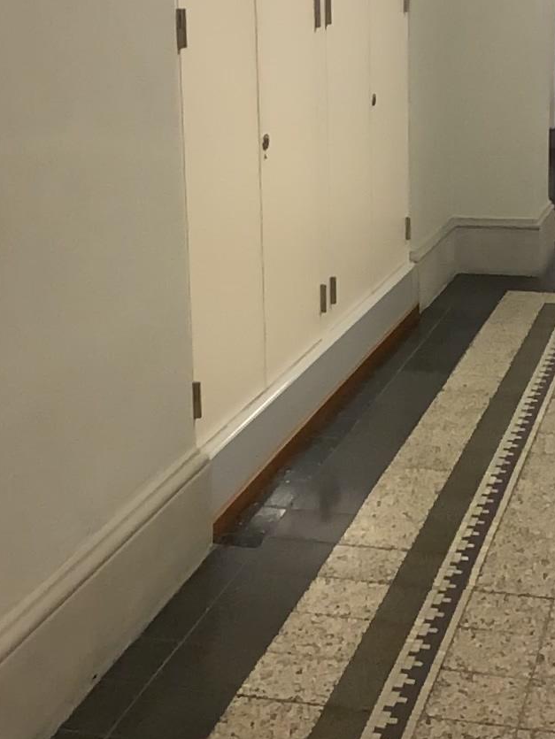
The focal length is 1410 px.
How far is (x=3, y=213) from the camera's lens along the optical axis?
2.70 m

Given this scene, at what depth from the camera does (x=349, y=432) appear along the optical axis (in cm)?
471

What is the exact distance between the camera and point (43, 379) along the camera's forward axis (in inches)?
115

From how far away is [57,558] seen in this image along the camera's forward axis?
120 inches

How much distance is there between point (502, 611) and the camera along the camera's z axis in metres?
3.41

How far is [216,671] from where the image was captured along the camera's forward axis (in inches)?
125
